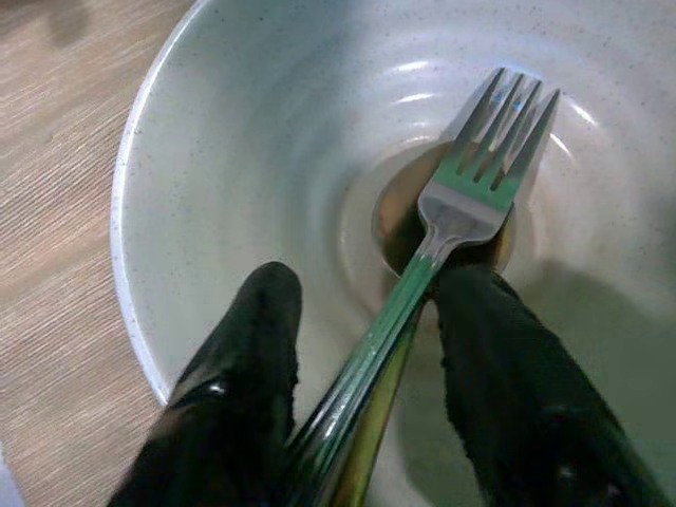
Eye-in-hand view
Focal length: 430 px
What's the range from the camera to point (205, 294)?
Approximately 11.0 cm.
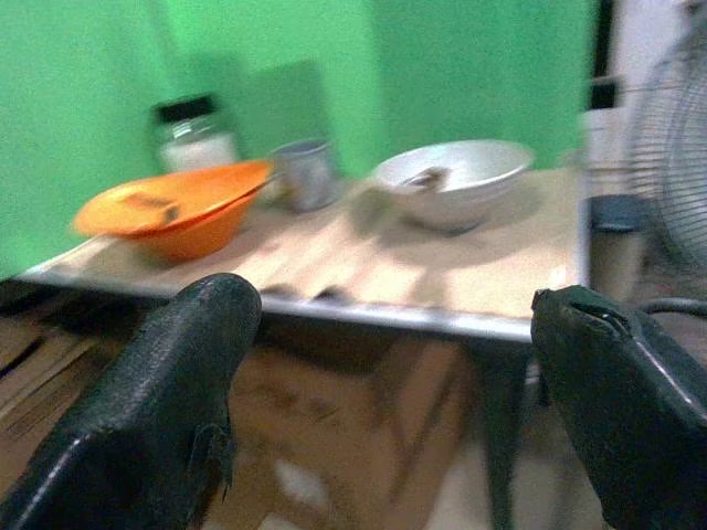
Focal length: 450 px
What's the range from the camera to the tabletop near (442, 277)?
Approximately 38.4 cm.
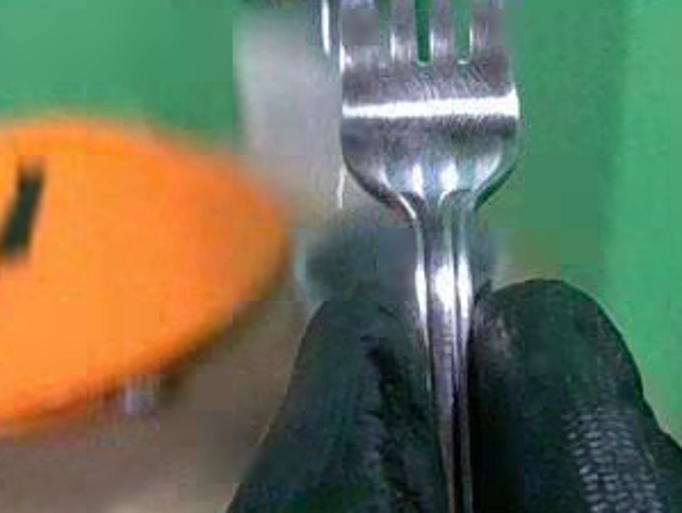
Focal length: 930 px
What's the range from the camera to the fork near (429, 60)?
Approximately 12.0 cm.
